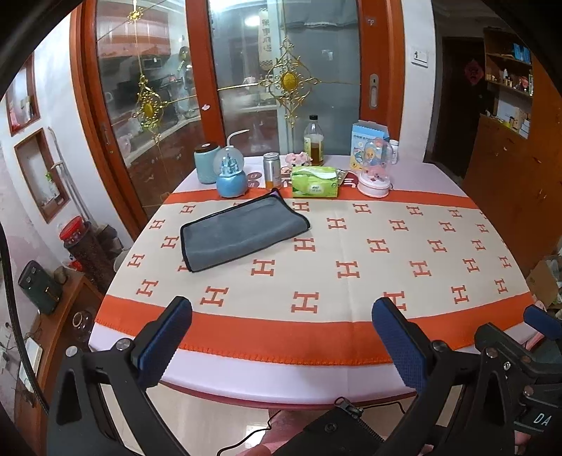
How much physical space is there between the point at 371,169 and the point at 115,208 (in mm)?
1499

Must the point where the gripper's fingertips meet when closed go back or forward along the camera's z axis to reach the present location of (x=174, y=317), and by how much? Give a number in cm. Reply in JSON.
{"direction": "back", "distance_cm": 4.0}

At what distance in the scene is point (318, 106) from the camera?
0.787 m

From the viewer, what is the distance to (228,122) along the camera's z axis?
0.858 metres

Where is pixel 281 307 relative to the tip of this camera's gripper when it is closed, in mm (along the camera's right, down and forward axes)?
(3, 91, 244)

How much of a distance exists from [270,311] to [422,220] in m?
0.490

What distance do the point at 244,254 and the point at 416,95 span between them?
954 millimetres

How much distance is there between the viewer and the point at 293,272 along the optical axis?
432 millimetres

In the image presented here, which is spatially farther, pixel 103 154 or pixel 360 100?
pixel 103 154

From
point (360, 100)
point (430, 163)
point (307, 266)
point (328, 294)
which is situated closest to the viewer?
point (328, 294)

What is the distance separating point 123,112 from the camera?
799 millimetres

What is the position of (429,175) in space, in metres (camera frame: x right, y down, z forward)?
(0.638, -0.265, 0.736)

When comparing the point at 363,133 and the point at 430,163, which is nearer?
the point at 363,133

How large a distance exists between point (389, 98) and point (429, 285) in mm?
777

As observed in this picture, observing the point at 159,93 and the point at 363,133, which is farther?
the point at 159,93

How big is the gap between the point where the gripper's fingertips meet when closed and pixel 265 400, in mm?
252

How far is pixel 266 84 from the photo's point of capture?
2.391 feet

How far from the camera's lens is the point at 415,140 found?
2.587 feet

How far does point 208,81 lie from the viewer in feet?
2.269

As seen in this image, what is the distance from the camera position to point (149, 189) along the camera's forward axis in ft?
3.811

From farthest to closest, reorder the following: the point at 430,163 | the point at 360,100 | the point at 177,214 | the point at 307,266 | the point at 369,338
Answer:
the point at 430,163, the point at 360,100, the point at 177,214, the point at 307,266, the point at 369,338

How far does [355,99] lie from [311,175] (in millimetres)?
496

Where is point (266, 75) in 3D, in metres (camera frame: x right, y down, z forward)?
(-0.055, -0.665, 0.706)

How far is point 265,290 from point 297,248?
0.418ft

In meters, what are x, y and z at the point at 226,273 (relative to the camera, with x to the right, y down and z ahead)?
(-0.113, 0.075, 0.442)

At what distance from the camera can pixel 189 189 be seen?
73.6 centimetres

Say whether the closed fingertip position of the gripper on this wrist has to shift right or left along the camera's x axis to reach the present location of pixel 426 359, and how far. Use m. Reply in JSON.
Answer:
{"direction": "right", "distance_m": 0.056}
